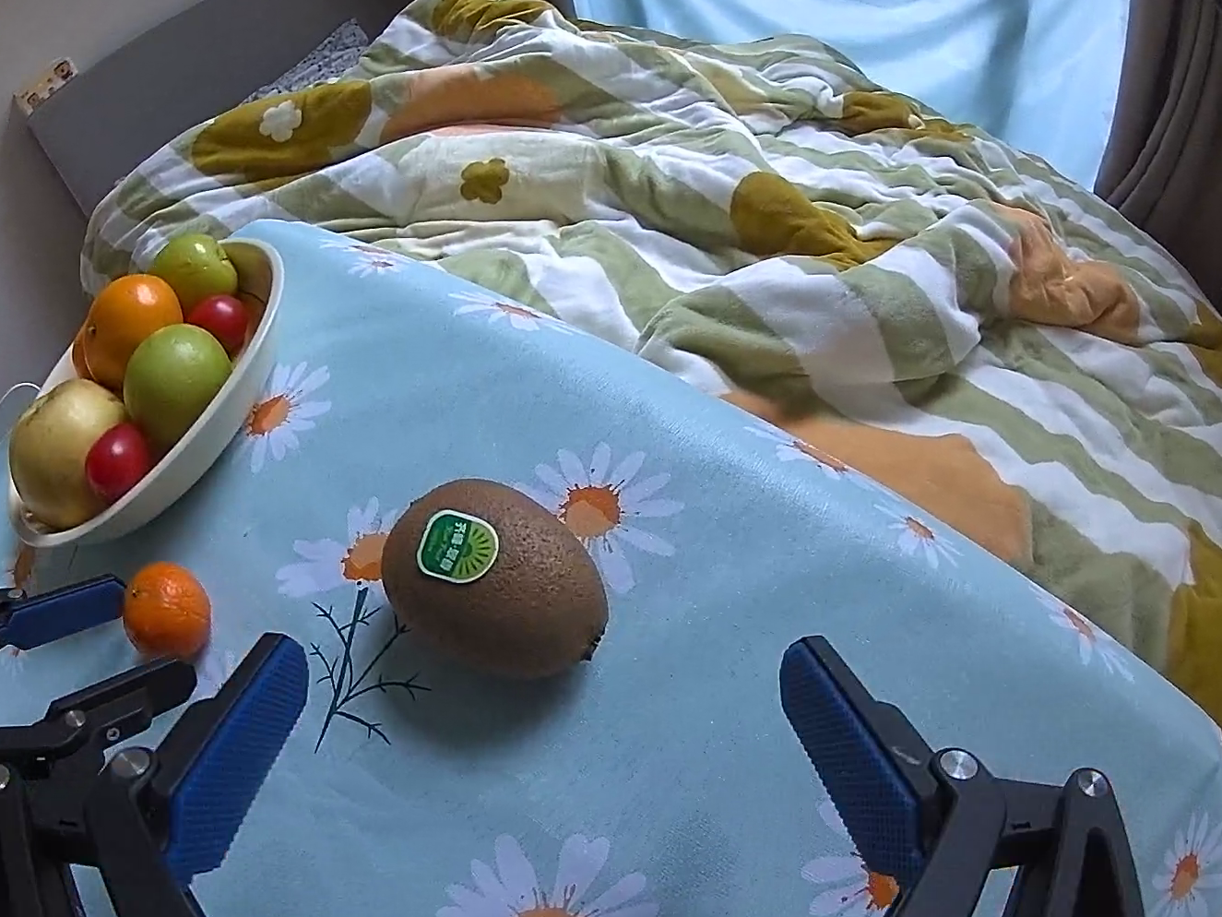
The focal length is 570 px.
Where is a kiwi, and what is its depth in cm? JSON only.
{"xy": [519, 603], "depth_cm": 13.5}
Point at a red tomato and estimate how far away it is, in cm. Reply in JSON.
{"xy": [120, 458], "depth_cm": 17.6}
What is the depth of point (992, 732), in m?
0.116
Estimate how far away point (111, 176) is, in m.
0.825
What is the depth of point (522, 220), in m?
0.601
